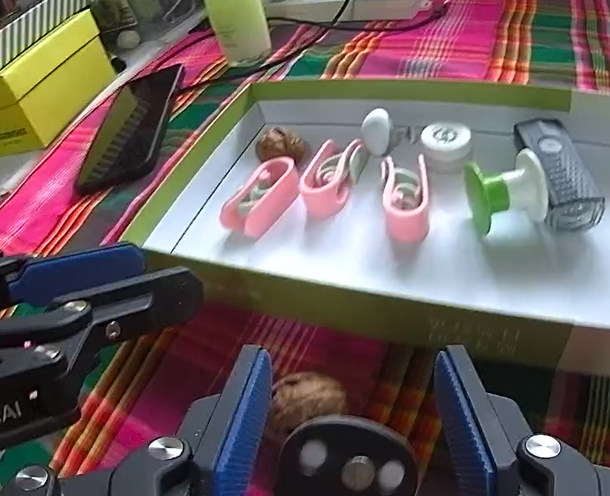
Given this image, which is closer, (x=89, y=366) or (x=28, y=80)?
(x=89, y=366)

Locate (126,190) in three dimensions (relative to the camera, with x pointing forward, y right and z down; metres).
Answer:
(0.319, -0.130, -0.041)

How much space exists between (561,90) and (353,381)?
182mm

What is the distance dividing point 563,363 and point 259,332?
0.419 ft

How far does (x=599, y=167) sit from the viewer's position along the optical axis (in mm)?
210

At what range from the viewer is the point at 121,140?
0.354m

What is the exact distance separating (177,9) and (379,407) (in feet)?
2.045

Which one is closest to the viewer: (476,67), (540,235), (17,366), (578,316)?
(17,366)

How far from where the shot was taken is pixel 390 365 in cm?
17.8

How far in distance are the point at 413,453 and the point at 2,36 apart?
1.685ft

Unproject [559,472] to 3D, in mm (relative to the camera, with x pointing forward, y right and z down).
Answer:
(66, 44, 40)

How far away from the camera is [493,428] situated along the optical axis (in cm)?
8.1

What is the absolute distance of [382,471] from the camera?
13.5 centimetres

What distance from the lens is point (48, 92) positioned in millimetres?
424

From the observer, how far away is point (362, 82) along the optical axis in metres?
0.263

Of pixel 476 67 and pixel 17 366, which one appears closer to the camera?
pixel 17 366

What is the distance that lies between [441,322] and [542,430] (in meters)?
0.055

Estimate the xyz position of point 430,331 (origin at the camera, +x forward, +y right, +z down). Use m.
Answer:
(0.164, 0.046, 0.031)

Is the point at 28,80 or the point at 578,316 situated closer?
the point at 578,316

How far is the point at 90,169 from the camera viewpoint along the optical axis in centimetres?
34.2

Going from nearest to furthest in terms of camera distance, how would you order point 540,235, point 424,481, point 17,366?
point 17,366 < point 424,481 < point 540,235

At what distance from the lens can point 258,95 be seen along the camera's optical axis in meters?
0.300

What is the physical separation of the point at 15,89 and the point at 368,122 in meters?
0.365
